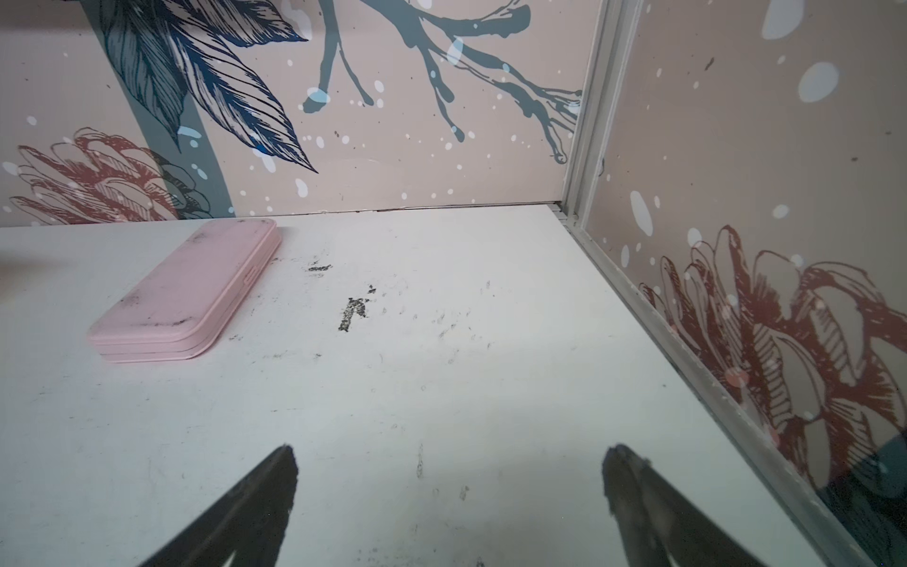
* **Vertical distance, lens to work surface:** 21.8 centimeters
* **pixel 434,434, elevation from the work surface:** 0.0 centimeters
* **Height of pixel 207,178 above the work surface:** 3.9 centimeters
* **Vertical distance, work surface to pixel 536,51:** 19.4 centimeters
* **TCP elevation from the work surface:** 12.2 centimeters
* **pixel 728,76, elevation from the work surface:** 18.8 centimeters
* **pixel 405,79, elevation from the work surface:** 16.1 centimeters
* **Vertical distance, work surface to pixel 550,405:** 0.0 centimeters
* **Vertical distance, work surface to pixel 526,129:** 9.8 centimeters
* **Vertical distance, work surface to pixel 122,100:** 13.9 centimeters
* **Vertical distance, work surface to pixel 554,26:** 22.0 centimeters
